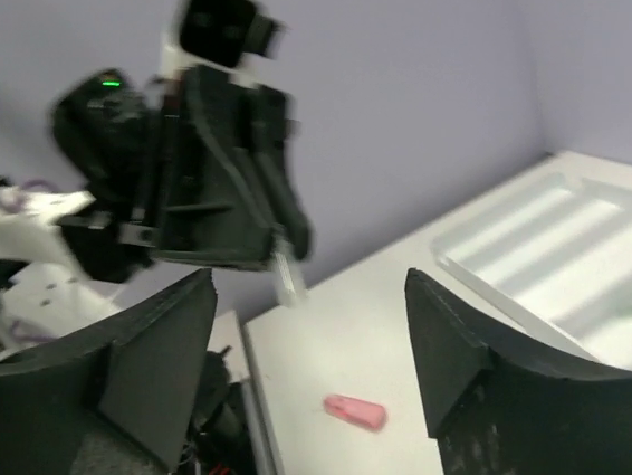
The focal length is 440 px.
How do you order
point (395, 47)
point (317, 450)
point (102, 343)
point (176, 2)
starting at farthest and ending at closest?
point (395, 47) > point (176, 2) > point (317, 450) > point (102, 343)

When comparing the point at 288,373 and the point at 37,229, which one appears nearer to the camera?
the point at 37,229

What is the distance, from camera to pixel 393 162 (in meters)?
0.805

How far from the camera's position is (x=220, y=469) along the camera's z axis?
1.696ft

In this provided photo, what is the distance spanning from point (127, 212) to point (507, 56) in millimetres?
757

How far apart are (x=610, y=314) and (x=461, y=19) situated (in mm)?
539

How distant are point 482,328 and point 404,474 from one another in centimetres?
41.2

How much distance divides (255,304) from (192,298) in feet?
2.331

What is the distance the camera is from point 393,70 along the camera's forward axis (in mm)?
742

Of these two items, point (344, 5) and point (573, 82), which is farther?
point (573, 82)

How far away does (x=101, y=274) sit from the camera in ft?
1.128

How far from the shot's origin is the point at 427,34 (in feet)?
2.412

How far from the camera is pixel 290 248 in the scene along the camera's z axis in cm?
16.4

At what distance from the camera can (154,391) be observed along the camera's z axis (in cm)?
10.1

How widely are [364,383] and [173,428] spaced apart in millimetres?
477

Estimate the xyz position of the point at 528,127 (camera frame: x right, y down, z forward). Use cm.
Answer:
(42.9, -22.1, 86.3)

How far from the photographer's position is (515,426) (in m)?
0.064

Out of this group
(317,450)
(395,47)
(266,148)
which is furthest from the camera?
(395,47)

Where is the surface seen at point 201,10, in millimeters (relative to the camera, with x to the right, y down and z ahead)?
(-62, -123, 234)

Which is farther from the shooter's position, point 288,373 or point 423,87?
point 423,87

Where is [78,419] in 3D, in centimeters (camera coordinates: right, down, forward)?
(-3.8, 2.9, 7.1)

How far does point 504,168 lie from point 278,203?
32.15 inches

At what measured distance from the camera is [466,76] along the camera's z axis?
78.4 centimetres
